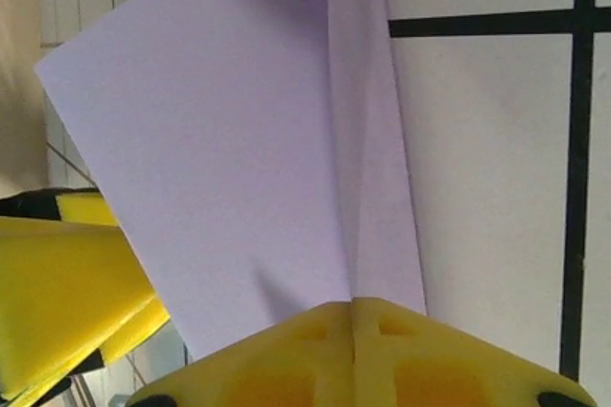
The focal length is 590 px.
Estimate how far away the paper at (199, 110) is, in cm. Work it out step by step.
Actual size ≈ 7.1 cm
Endpoints: (72, 137), (392, 70)
Size in pixels = √((392 − 72)² + (137 − 70)²) = 327 px
Depth = focal length × actual size / size in pixels = 590 × 7.1 / 327 = 12.8 cm
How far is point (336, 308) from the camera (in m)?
0.086
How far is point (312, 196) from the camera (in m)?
0.127
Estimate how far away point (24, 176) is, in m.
0.656
